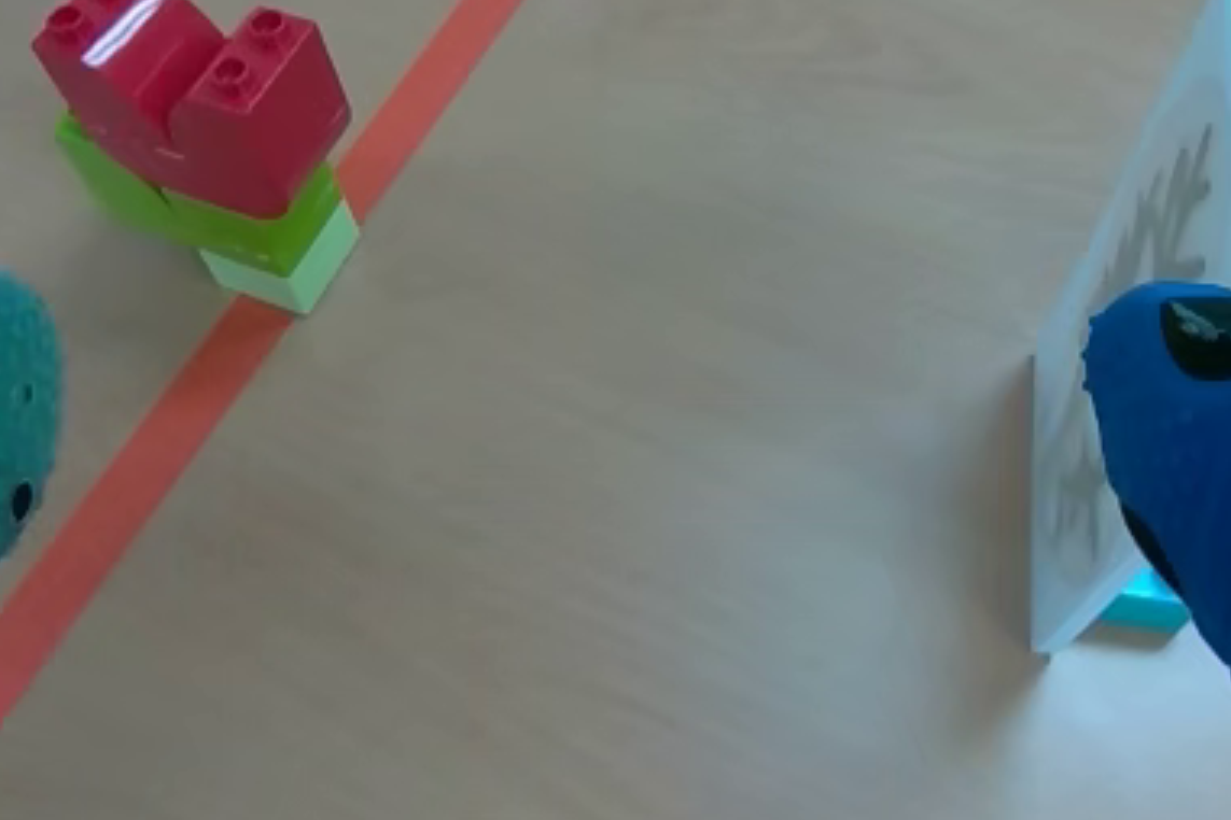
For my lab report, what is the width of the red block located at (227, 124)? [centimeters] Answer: roughly 4.5 cm
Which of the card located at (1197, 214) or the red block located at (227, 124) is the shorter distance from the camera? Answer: The card is nearer.
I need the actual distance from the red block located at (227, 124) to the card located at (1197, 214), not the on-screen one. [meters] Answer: About 0.216 m apart.
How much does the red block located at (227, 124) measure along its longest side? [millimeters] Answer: 75 mm end to end.
